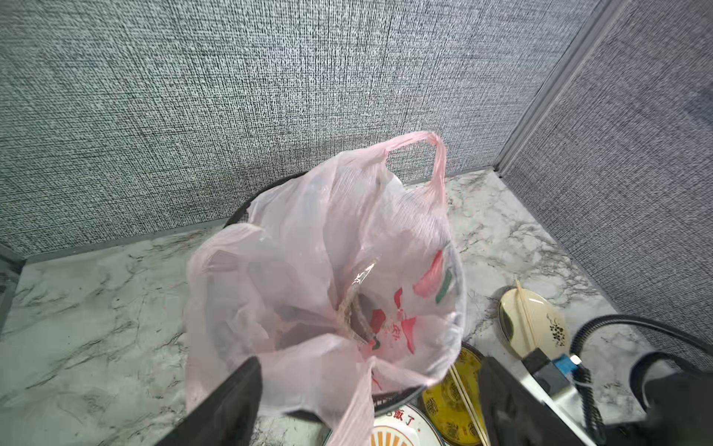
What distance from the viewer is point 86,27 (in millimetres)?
296

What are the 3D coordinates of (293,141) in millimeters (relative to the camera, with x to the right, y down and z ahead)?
(-147, -165, 513)

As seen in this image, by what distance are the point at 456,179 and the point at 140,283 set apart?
768 mm

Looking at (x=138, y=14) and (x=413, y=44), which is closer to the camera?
(x=138, y=14)

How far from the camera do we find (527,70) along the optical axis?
59.0 centimetres

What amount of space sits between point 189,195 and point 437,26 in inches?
22.01

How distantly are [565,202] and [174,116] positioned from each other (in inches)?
35.75

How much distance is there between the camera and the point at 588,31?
556mm

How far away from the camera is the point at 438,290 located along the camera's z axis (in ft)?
0.822

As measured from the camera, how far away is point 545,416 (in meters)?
0.061

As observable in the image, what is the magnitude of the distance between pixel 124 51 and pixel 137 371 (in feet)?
1.361

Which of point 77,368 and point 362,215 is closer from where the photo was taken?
point 362,215

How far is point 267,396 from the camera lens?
155 mm

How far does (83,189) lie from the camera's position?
16.52 inches

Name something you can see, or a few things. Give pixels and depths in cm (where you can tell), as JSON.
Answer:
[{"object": "packaging", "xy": [361, 278]}, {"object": "cream oval plate", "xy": [548, 308], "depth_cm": 54.0}, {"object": "pink bag", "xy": [308, 239], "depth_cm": 29.6}]

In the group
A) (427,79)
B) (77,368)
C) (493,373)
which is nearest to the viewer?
(493,373)

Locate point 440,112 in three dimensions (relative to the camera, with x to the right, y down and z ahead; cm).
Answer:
(18.2, -25.7, 59.8)

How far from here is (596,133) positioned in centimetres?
59.5
